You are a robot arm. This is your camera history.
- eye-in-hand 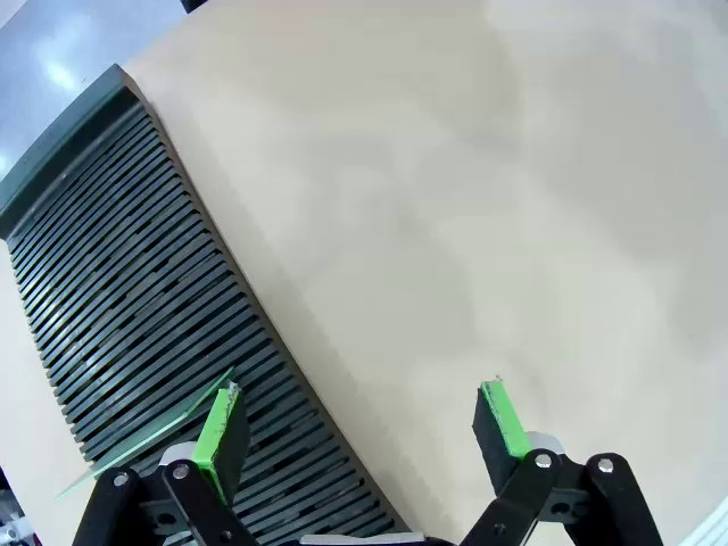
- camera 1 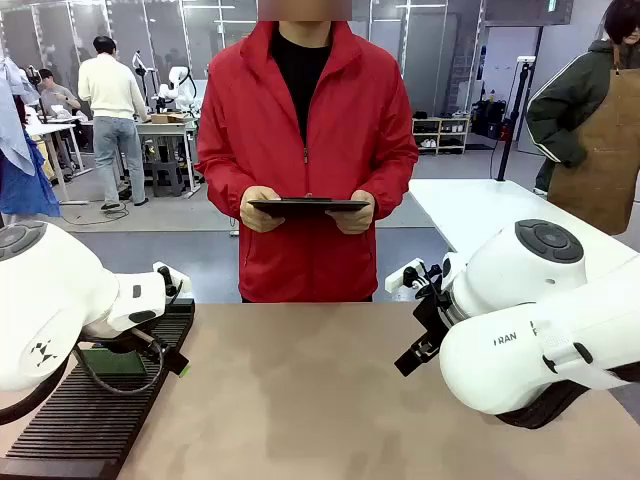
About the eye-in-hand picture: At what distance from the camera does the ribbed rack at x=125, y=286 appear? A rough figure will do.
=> 237 millimeters
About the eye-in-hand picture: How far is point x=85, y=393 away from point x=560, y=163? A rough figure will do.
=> 355 millimeters
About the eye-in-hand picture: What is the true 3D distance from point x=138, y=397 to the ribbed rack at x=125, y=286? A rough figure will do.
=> 72 millimeters
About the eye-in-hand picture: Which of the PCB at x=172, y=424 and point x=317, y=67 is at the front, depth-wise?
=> the PCB at x=172, y=424
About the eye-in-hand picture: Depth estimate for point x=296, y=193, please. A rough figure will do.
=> 256 millimeters
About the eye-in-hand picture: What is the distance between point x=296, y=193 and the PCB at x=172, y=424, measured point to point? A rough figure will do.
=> 165 millimeters
